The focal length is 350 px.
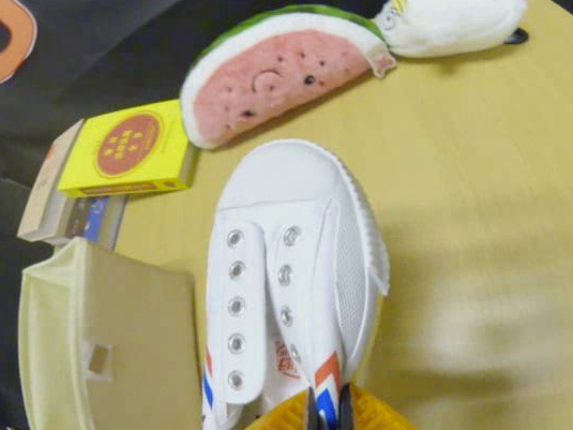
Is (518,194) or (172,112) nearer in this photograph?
(518,194)

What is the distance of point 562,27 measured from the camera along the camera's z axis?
32.0 centimetres

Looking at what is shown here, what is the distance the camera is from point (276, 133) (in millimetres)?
462

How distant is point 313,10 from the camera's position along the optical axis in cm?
36.5

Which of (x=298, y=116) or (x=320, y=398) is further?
(x=298, y=116)

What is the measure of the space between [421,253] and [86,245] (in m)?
0.322

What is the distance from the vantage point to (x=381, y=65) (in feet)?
1.309

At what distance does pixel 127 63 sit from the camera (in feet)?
2.016

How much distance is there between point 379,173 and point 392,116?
92 mm

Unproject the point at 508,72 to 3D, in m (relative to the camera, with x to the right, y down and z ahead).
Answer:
(0.263, -0.213, 0.328)

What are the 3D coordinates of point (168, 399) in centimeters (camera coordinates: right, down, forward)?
(-13.5, 21.6, 30.1)

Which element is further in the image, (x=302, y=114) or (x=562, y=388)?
(x=302, y=114)

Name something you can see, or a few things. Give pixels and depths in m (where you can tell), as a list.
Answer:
- white canvas shoe (288, 275)
- table (556, 201): 0.237 m

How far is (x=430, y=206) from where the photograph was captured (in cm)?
30.4

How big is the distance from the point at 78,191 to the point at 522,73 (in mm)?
701

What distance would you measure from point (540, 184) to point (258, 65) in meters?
0.347

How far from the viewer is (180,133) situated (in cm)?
50.9

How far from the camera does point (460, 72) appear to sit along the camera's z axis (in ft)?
1.191
